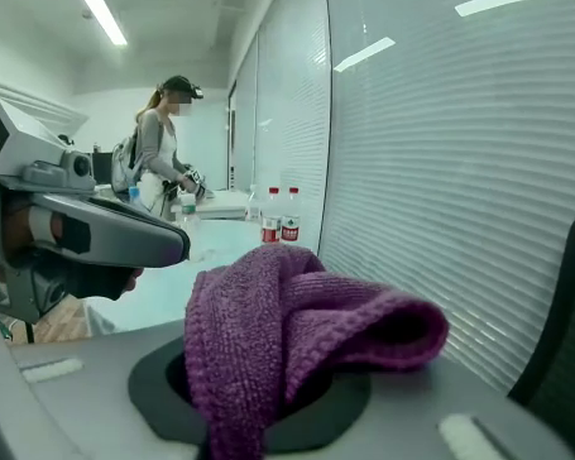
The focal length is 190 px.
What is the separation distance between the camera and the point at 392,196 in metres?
0.524

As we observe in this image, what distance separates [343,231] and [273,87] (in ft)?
3.791

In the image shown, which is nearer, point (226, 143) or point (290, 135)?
point (290, 135)

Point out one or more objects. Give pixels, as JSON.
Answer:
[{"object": "bunched purple cloth", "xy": [295, 315]}]

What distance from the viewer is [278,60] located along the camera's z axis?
1033 mm

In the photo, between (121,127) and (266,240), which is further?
(121,127)

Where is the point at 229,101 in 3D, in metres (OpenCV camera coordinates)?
(-1.047, -2.445, 3.046)

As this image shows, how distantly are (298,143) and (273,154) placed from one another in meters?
0.377

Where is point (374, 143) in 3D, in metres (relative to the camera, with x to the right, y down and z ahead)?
(0.281, -0.266, 0.552)

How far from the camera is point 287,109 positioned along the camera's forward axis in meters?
1.011

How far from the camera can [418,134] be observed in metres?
0.416

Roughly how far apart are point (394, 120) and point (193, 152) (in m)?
3.548

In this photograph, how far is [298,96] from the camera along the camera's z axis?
883 millimetres

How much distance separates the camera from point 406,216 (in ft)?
1.609

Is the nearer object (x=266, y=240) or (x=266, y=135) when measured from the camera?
(x=266, y=240)

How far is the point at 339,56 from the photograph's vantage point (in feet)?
1.900

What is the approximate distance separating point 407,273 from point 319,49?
95.5 centimetres

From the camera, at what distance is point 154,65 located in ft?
7.540
